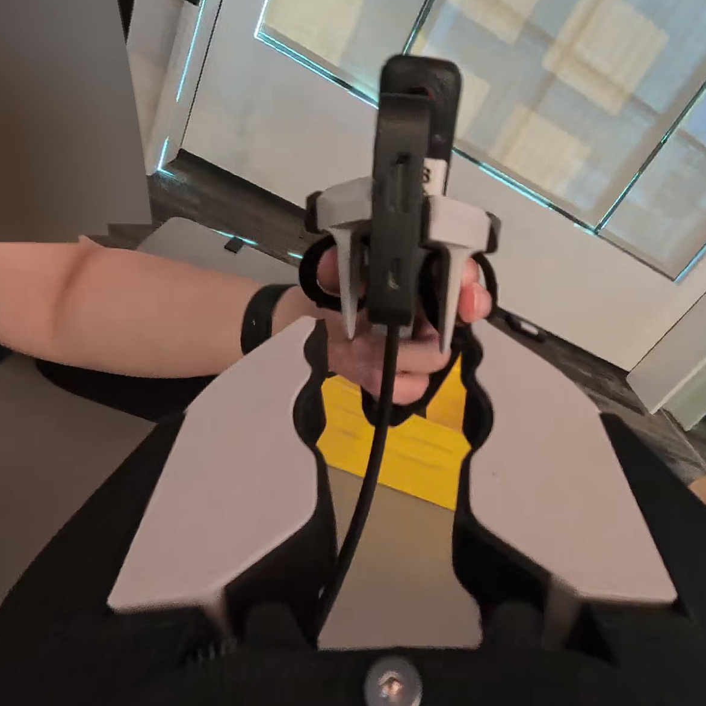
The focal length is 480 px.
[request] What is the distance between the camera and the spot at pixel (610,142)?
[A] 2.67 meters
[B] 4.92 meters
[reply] [A]
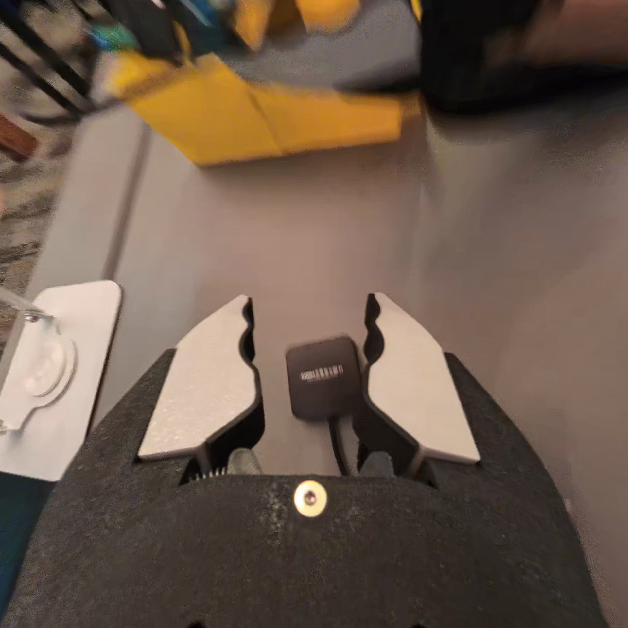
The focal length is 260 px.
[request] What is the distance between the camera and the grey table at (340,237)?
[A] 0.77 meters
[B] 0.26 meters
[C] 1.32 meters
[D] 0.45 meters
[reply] [B]
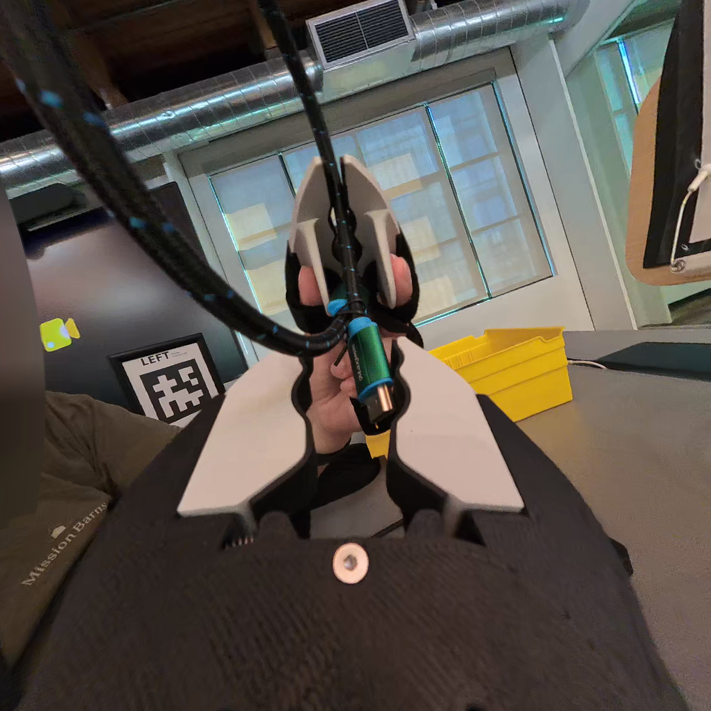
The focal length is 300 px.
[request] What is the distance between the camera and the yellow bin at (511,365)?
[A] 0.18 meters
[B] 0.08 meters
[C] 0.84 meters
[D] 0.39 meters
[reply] [D]
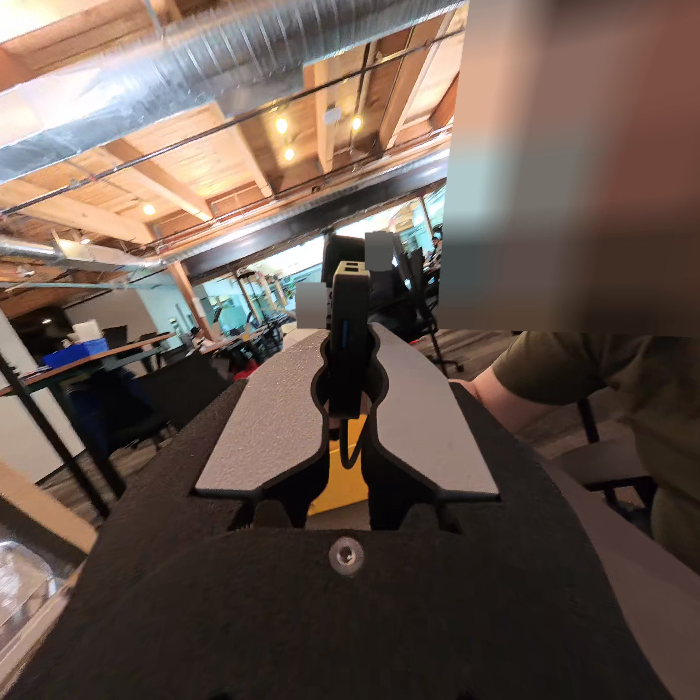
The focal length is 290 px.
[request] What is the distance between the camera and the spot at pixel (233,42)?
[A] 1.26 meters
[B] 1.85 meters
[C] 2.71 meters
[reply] [B]
